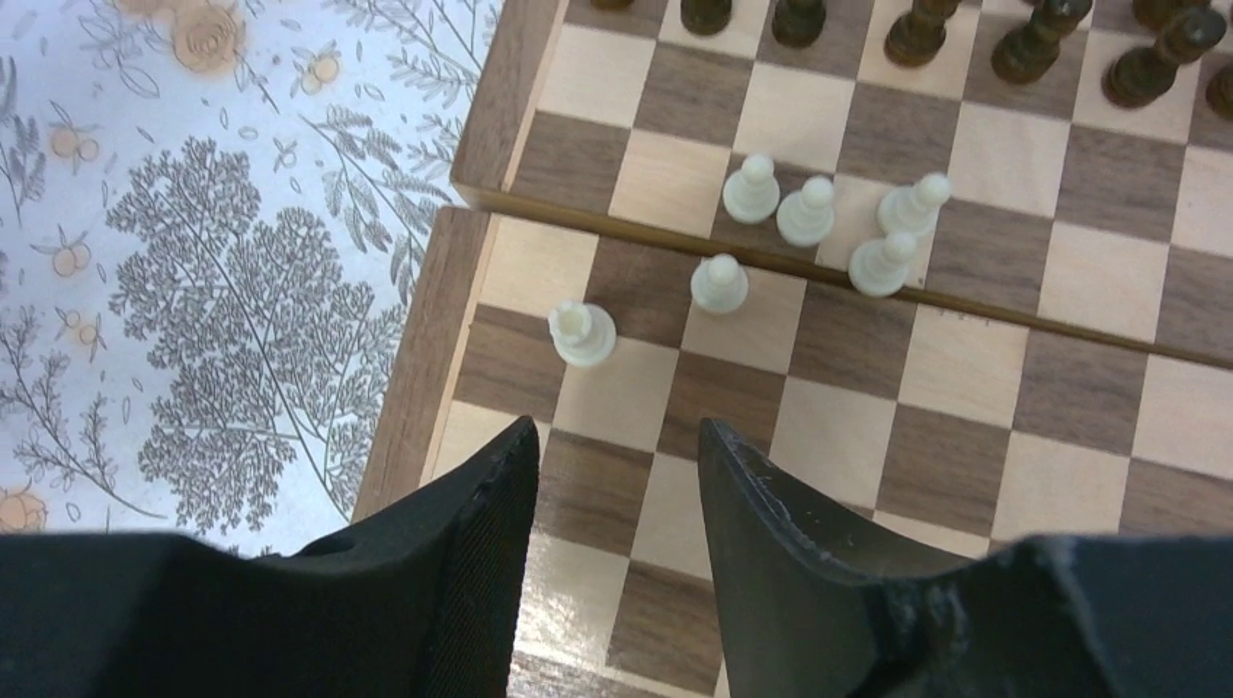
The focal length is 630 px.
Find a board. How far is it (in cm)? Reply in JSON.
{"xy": [986, 429], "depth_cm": 16.9}
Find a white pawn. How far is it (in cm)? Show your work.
Position in the image: (750, 188)
Edge pixels: (734, 172), (773, 209)
Apparent span = √((773 - 734)² + (209 - 172)²) = 54 px
Physical span ≈ 1.5 cm
Depth = focal length × physical span / apparent span = 630 × 1.5 / 54 = 17.5 cm
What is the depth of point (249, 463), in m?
0.215
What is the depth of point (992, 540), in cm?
16.6
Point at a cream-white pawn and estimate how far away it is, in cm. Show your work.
Position in the image: (909, 204)
Edge pixels: (907, 186), (927, 233)
Apparent span = √((927 - 907)² + (233 - 186)²) = 51 px
Physical span ≈ 1.4 cm
Depth = focal length × physical span / apparent span = 630 × 1.4 / 51 = 17.3 cm
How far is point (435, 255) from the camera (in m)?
0.190
